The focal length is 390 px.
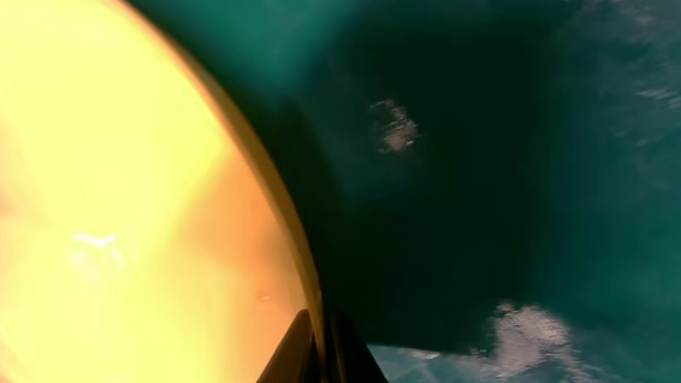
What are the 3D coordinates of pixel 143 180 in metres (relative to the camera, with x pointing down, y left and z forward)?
(-0.003, 0.052, 0.100)

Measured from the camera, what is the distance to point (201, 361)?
0.11 metres

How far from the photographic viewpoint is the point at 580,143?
0.237 feet

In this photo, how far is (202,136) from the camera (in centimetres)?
9.2

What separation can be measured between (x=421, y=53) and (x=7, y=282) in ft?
0.49

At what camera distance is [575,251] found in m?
0.08

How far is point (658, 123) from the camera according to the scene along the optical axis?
68mm

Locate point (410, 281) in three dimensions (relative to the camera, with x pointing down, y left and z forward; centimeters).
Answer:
(2.0, -1.6, 8.9)

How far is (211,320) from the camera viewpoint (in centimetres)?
10.7

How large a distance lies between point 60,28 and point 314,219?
0.08 meters

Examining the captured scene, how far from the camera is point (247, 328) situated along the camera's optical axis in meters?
0.10

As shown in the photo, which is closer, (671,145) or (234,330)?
(671,145)

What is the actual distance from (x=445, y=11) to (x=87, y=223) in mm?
109

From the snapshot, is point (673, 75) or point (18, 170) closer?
point (673, 75)

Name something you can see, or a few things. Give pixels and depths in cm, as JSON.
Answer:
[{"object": "plate", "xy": [99, 216], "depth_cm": 10.8}, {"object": "tray", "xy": [567, 154], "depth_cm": 7.3}]

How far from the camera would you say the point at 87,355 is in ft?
0.41

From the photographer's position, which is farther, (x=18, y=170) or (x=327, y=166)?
(x=18, y=170)
